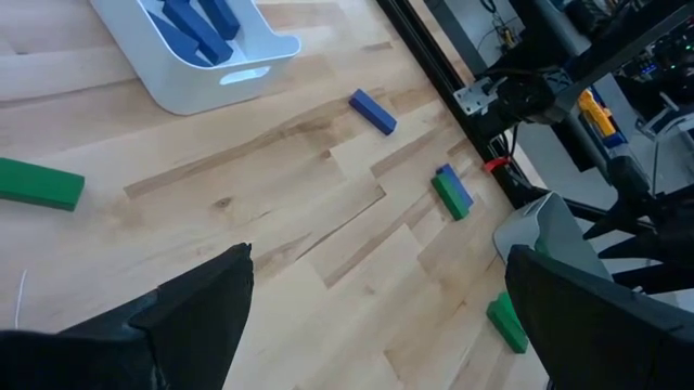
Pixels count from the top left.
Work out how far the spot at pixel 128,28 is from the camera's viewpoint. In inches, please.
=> About 11.6 in from the camera.
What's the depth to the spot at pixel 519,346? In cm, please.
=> Close to 48.2 cm.
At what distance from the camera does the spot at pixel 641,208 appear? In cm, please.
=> It's about 43.2 cm away.
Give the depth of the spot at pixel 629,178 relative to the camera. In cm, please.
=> Roughly 42.3 cm.
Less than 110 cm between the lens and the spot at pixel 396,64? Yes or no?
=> Yes.
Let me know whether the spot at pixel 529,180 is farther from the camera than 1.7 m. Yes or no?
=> No.
